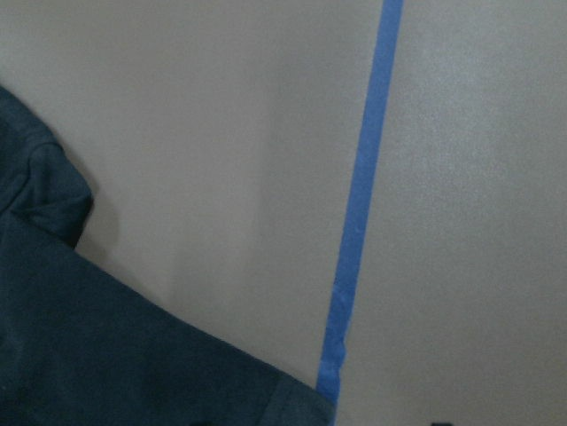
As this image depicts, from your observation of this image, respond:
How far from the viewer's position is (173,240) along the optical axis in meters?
0.20

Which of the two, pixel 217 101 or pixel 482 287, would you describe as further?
pixel 217 101

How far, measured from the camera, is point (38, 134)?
0.726 ft

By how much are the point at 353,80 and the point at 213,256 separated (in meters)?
0.11

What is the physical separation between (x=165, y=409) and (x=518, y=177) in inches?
7.11

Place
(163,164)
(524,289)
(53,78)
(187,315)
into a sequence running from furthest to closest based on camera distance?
(53,78) > (163,164) > (187,315) > (524,289)

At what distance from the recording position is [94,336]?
0.596ft

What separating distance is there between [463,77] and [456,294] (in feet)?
0.33

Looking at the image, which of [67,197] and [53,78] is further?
[53,78]

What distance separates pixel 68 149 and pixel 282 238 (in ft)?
0.43

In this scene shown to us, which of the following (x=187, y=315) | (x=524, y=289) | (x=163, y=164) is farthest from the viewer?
(x=163, y=164)

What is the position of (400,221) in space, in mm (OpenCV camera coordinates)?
(52, 4, 183)

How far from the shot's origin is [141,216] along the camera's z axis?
0.21 metres

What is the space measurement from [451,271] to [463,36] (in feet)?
0.38

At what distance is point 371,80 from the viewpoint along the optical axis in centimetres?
20.2

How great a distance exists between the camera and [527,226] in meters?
0.17

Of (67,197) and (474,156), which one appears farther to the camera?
(67,197)

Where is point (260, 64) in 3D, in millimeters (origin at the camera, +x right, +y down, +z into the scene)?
(-13, -77, 216)

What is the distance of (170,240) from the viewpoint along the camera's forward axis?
0.20 m

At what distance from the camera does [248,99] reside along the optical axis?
0.21m

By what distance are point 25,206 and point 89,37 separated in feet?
0.34

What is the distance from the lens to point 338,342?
0.575 ft

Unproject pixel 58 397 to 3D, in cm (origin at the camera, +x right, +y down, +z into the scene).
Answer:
(-9.8, 8.0, 17.6)
